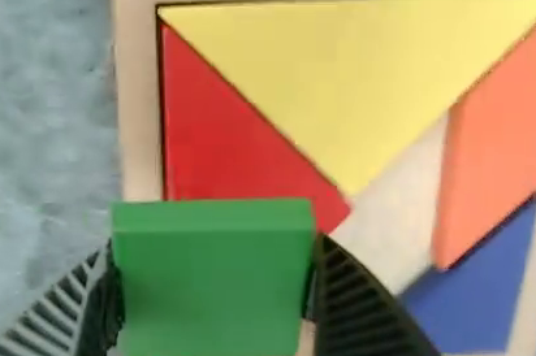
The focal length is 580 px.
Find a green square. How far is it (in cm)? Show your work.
Position in the image: (212, 270)
Edges: (122, 281), (305, 278)
Apparent span = sqrt((305 - 122)**2 + (281 - 278)**2) = 183 px
True span ~ 3.7 cm
Depth = focal length * true span / apparent span = 580 * 3.7 / 183 = 11.7 cm
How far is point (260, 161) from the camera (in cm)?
15.0
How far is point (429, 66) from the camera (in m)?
0.145
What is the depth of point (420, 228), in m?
0.167
